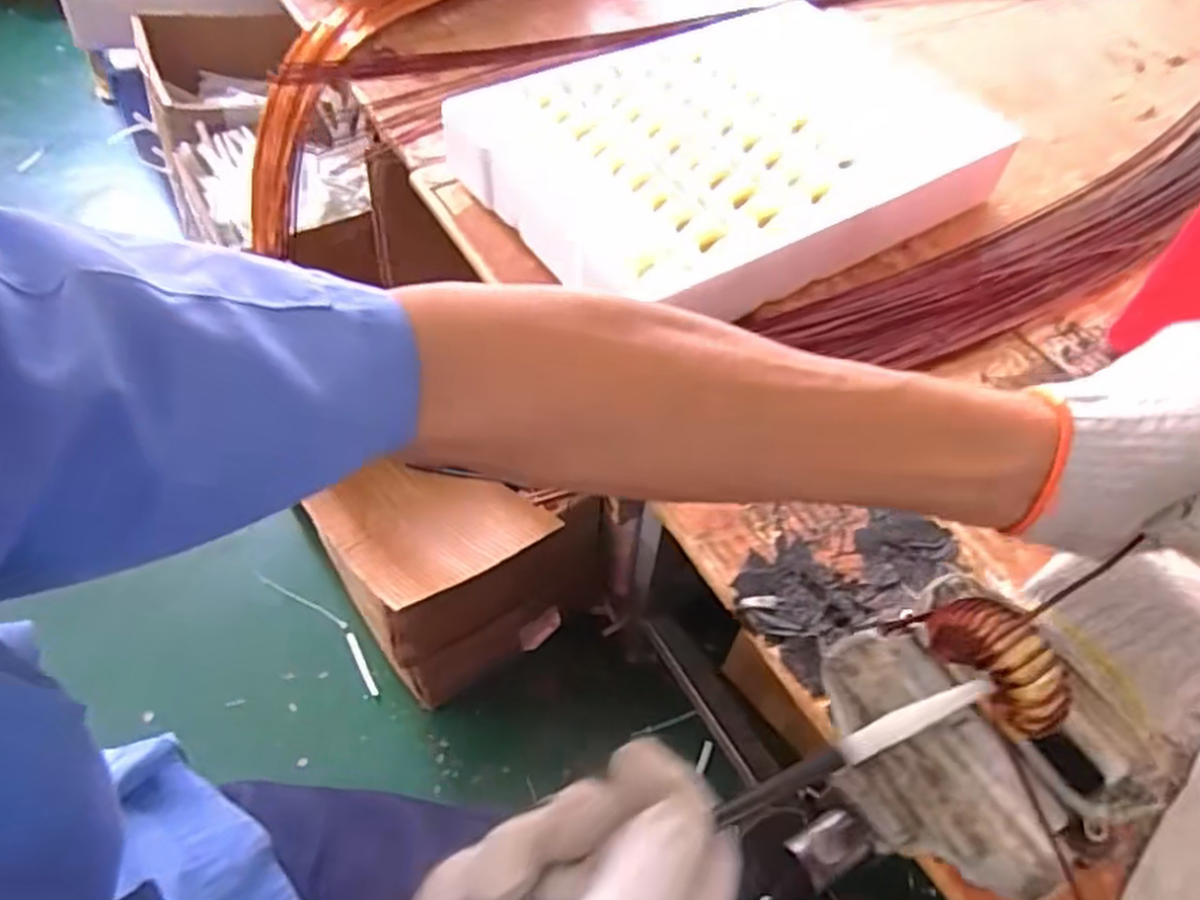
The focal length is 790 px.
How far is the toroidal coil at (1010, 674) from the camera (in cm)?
29.4
